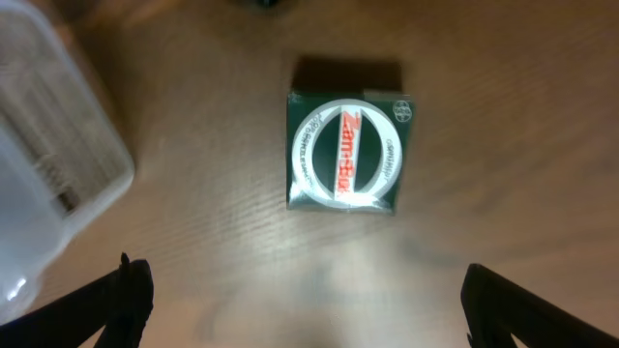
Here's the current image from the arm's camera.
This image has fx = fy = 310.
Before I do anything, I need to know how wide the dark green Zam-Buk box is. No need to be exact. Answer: About 59 millimeters.
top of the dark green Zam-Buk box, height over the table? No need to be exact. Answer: It reaches 28 millimeters.
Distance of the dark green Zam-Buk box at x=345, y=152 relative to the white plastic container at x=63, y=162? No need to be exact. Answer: Straight line: 129 millimeters.
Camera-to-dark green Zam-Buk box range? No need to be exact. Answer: The dark green Zam-Buk box sits about 158 millimeters away.
